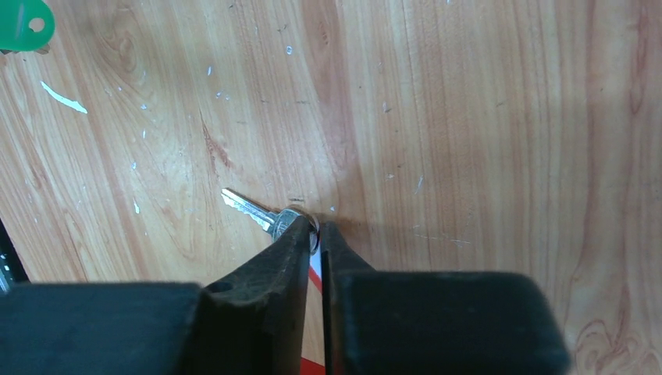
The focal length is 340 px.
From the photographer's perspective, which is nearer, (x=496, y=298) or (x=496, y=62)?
(x=496, y=298)

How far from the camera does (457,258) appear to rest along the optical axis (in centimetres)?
13.9

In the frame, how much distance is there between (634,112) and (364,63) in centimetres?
8.9

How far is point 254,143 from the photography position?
0.503ft

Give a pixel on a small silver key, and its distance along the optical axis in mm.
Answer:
(250, 206), 165 mm

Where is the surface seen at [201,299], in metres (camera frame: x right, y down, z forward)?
(-0.013, 0.012, 0.035)

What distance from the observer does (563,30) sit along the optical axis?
104mm

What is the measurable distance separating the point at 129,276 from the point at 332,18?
0.653ft

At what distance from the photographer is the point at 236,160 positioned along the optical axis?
160 mm

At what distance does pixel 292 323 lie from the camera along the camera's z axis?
0.083m

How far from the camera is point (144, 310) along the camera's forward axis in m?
0.032

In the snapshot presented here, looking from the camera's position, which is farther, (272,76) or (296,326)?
(272,76)

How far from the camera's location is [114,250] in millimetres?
212

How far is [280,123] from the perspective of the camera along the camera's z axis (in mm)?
146

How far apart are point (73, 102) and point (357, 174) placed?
0.535 feet

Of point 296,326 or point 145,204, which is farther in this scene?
point 145,204

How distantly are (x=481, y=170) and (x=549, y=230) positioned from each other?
0.110 feet

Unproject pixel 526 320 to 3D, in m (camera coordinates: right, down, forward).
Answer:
(0.019, 0.013, 0.032)
